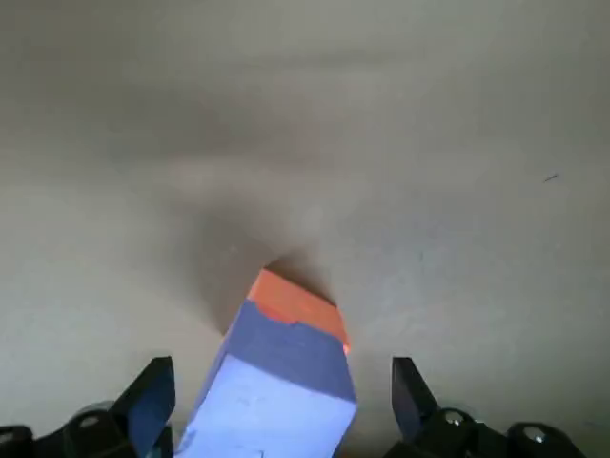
Prompt: Estimate how much forward motion is left before the fingertips draw level with the orange block near x=295, y=300.
(A) 7 mm
(B) 76 mm
(C) 16 mm
(D) 35 mm
Response: (B) 76 mm

Prompt: Please give the horizontal and the vertical move that line up the jaws with the orange block near x=295, y=300. Roughly is fine.
Response: 2 mm to the right, 3 mm up

Prompt: Figure out the distance from the fingertips to the purple block near x=277, y=382. Roughly is fine.
Response: 19 mm

